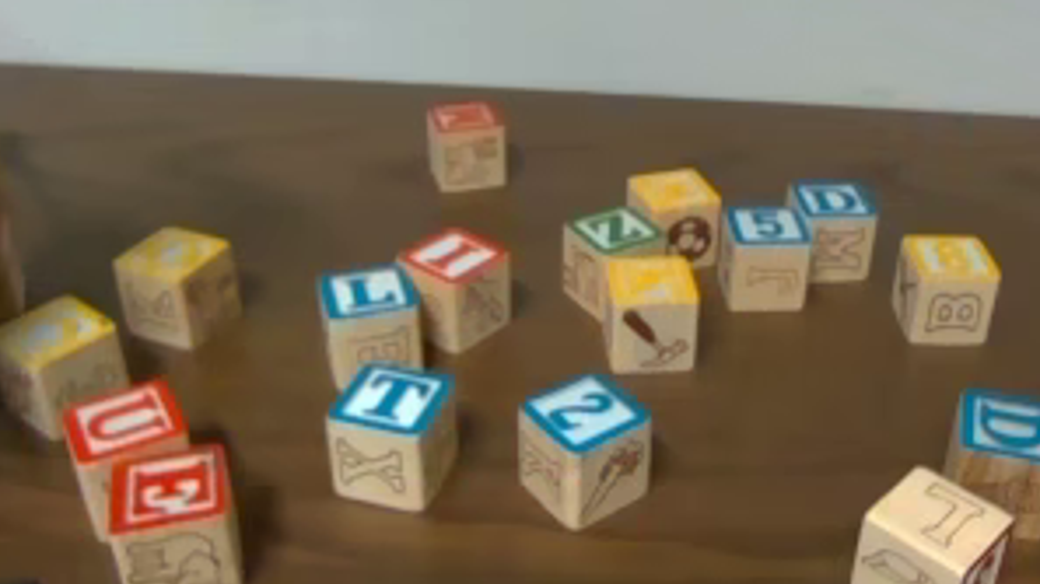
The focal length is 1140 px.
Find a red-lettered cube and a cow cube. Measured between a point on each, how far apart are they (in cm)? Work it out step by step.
Red-lettered cube: pixel (127, 428), depth: about 32.4 cm
Cow cube: pixel (393, 421), depth: about 33.0 cm
Offset in the image plane: about 7.5 cm
Depth offset = 33.0 - 32.4 = 0.6 cm
Distance = sqrt(offset in the image plane^2 + depth offset^2) = sqrt(7.5^2 + 0.6^2) = 7.5 cm
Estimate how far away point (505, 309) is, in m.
0.425
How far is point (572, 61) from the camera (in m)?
0.612
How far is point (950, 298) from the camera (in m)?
0.415
